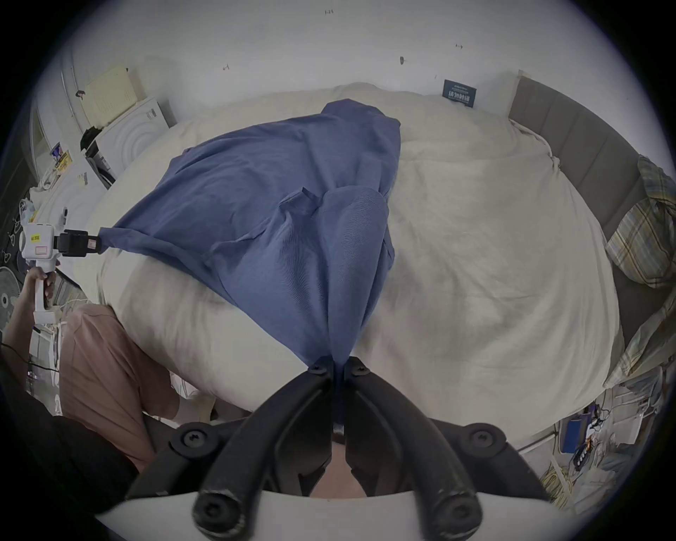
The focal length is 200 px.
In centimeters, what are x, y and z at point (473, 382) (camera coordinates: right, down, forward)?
(13.8, 11.3, 15.2)

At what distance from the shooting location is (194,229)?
0.24 m

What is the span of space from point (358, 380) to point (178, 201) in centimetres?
40.8

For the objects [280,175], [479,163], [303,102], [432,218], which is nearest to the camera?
[432,218]

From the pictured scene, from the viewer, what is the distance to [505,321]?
0.560 ft

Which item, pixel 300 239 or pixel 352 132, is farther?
pixel 352 132

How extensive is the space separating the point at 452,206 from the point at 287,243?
0.769ft

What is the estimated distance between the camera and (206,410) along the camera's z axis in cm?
45.1

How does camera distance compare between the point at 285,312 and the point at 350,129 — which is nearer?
the point at 285,312

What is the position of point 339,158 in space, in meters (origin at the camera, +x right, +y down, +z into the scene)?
(0.002, -0.170, 0.273)

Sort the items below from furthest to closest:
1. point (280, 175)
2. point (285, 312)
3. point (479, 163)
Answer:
point (479, 163) → point (280, 175) → point (285, 312)

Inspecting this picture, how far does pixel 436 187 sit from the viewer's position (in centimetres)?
27.1

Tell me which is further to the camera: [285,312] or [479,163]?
[479,163]

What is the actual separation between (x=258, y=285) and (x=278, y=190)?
147mm

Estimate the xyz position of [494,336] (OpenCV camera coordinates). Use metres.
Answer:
(0.170, 0.072, 0.167)

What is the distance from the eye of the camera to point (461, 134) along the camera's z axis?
0.37 meters

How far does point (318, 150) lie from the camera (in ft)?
0.94

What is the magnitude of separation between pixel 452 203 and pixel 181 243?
15.83 inches

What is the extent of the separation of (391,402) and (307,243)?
0.499 ft

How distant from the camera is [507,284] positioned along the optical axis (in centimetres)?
18.9

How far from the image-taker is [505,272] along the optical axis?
0.20 meters

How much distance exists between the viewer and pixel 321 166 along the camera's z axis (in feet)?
0.87

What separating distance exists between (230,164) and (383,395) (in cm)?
40.9
